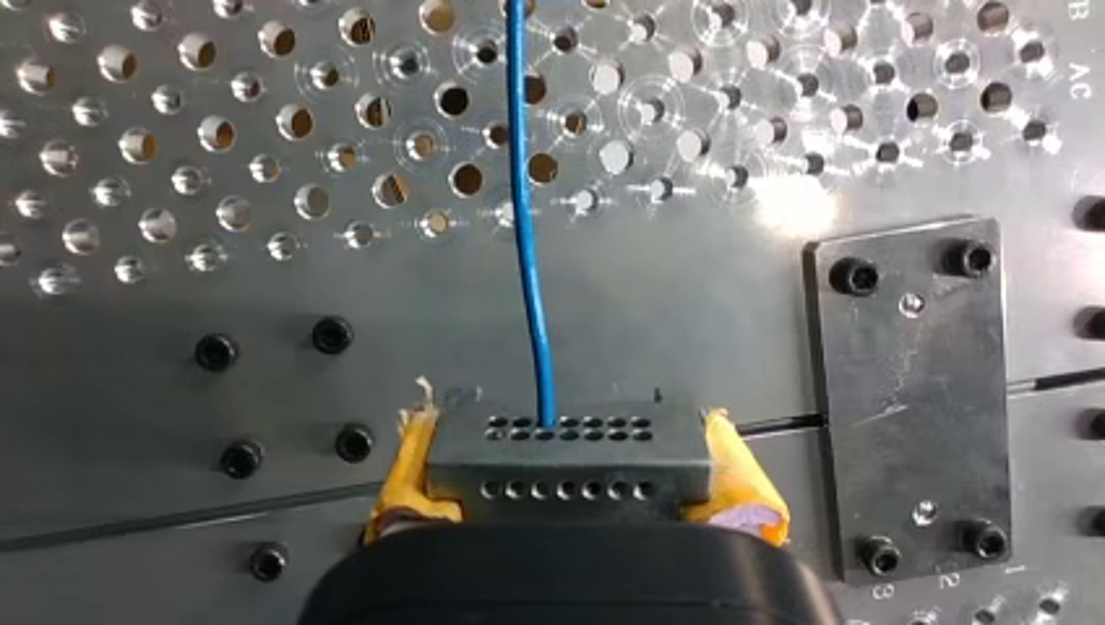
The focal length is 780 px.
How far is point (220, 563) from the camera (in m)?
0.222
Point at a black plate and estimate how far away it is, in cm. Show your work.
Location: (913, 391)
Endpoints: (899, 227), (929, 575)
Size in the image = sqrt((929 - 899)**2 + (575 - 227)**2) = 349 px
Actual size ~ 10.1 cm
Distance = focal length * actual size / size in the image = 780 * 10.1 / 349 = 22.6 cm
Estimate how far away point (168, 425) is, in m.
0.214
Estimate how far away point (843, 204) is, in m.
0.210
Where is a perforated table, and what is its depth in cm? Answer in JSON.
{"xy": [196, 167], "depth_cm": 20.1}
